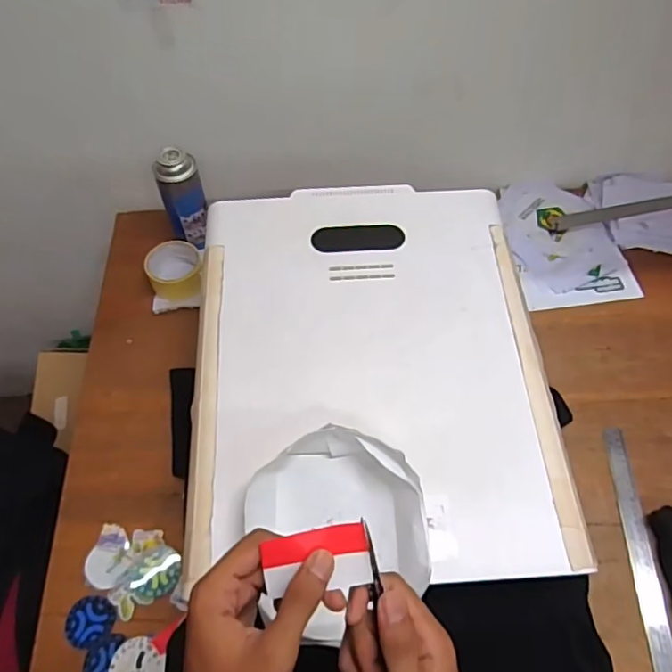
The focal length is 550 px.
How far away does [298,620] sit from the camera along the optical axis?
0.33m

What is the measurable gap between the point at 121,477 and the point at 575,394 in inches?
25.31

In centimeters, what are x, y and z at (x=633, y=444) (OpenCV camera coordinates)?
(40.6, 14.8, 75.7)

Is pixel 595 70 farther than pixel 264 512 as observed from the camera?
Yes

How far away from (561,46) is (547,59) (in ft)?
0.10

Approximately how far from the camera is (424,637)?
34.7 cm

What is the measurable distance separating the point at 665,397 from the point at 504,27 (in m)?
0.71

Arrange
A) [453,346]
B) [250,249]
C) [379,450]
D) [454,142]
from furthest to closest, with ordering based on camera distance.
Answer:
[454,142] → [250,249] → [453,346] → [379,450]

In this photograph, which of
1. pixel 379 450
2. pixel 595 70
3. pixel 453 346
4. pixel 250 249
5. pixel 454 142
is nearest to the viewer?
pixel 379 450

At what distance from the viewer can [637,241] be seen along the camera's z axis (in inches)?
36.83

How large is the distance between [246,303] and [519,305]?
33.6cm

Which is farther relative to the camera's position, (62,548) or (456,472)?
(62,548)

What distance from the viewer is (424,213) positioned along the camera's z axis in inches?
29.48

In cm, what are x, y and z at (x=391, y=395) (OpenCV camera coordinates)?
(6.2, 6.6, 62.0)

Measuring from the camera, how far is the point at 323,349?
648mm

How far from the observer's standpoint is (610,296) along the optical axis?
2.941ft

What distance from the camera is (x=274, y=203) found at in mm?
770

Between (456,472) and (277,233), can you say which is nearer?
(456,472)

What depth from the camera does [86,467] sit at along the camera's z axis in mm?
740

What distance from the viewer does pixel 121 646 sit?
2.085 ft

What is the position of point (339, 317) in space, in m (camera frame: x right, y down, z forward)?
(0.004, -0.022, 0.673)

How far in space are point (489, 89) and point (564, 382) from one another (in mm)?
619

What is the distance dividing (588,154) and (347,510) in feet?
3.04
